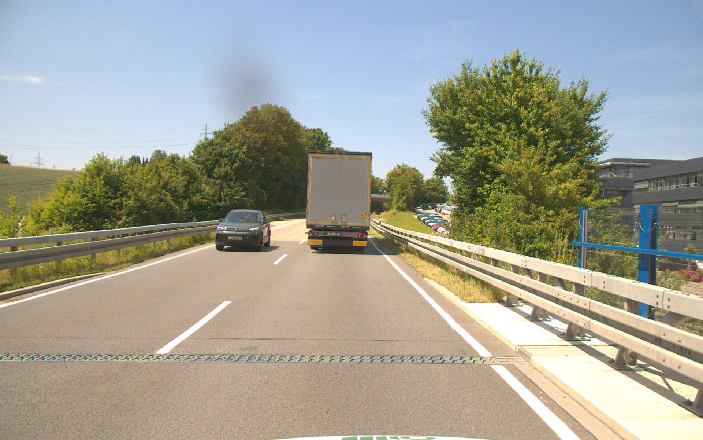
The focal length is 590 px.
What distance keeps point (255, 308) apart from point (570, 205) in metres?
15.9

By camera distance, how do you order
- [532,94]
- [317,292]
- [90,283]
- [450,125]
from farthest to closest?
[450,125] → [532,94] → [90,283] → [317,292]

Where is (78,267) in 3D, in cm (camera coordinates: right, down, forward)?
(-690, 119, 1462)

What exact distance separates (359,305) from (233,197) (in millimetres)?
60667

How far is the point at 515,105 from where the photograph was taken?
25660mm

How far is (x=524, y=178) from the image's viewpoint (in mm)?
22197

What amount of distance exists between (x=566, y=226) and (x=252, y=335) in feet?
55.0

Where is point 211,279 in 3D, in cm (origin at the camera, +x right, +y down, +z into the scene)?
(-336, 140, 1368)

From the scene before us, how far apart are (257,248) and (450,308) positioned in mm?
15893

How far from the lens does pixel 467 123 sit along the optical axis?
2651cm

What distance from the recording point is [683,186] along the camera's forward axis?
76.4m

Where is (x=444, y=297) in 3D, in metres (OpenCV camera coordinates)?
(1.65, 1.46, 11.19)

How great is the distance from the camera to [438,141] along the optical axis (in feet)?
107

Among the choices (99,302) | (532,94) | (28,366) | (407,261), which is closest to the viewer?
(28,366)

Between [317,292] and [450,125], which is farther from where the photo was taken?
[450,125]

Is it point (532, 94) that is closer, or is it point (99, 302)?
point (99, 302)

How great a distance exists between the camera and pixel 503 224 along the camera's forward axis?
22.5m

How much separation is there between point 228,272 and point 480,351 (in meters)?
9.76

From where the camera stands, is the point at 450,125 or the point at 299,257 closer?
the point at 299,257

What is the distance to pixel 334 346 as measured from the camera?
678 cm

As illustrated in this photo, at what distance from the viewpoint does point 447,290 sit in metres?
11.6

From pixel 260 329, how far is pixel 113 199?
146ft

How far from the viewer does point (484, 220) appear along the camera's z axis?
977 inches
